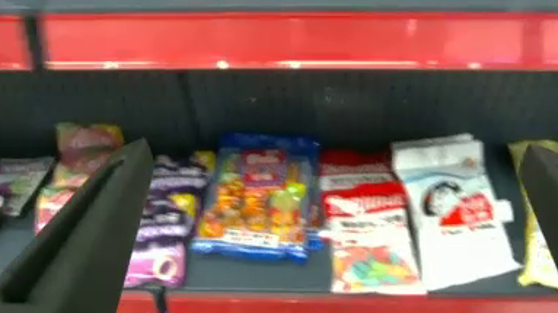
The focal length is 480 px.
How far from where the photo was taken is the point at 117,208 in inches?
3.96

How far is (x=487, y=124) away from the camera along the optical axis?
76.5cm

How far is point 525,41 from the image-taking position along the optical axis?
1.081ft

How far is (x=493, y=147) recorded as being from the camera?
0.79 m

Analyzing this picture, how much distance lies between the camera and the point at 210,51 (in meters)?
0.35

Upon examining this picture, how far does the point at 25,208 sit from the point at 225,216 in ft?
1.09

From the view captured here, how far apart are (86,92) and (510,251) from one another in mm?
683

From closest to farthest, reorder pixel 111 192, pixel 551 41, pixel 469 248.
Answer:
pixel 111 192 < pixel 551 41 < pixel 469 248

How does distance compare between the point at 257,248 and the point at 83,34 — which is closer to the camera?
the point at 83,34

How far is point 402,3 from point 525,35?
0.291 feet

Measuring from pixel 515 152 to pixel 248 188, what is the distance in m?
0.44

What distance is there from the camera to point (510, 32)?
1.081 feet

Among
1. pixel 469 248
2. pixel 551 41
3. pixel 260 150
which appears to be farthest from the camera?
pixel 260 150

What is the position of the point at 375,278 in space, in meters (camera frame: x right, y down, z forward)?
(0.127, 0.162, 0.614)

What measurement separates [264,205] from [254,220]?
0.03 metres

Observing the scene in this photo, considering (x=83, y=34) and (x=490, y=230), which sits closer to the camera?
(x=83, y=34)

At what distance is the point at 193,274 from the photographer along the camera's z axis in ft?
2.10

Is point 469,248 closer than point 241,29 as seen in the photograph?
No

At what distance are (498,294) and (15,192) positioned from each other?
73.6cm

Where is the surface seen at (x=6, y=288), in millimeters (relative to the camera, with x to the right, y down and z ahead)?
(-45, 22, 79)

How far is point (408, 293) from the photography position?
1.984ft

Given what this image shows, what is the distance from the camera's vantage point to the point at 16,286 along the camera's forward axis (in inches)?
3.17

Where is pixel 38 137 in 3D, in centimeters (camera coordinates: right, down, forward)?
(-41.6, -3.1, 84.9)
